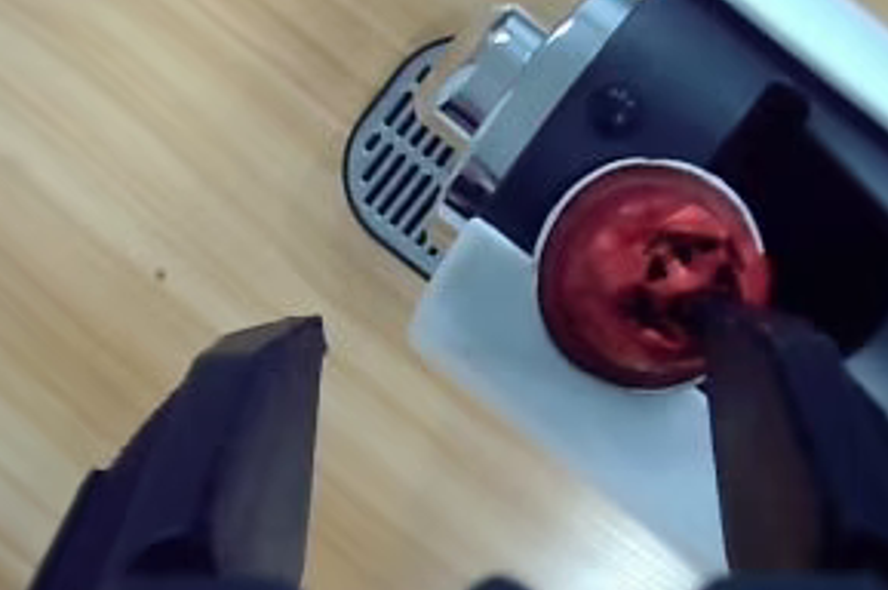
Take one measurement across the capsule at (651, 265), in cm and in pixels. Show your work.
True size ≈ 3.5 cm
Endpoints: (567, 358), (724, 186)
Apparent size = √((724 - 567)² + (358 - 186)²) = 233 px
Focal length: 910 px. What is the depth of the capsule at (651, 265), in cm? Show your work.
Depth = focal length × true size / apparent size = 910 × 3.5 / 233 = 13.7 cm
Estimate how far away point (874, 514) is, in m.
0.076
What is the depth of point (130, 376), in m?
0.363
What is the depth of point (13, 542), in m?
0.367
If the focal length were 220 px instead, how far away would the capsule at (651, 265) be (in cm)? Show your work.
Depth = focal length × true size / apparent size = 220 × 3.5 / 233 = 3.3 cm
